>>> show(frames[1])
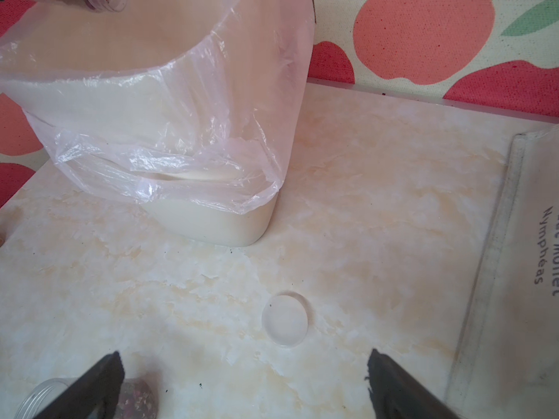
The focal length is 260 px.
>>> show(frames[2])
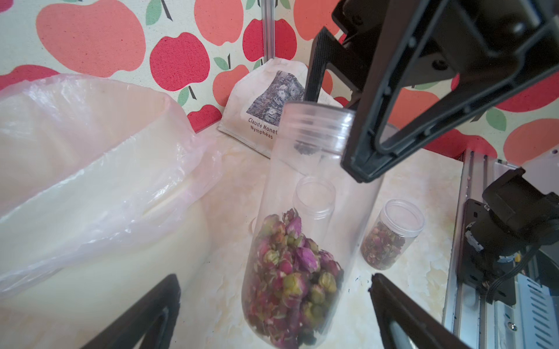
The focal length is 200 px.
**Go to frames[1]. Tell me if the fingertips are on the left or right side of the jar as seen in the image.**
right

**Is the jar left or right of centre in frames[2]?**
right

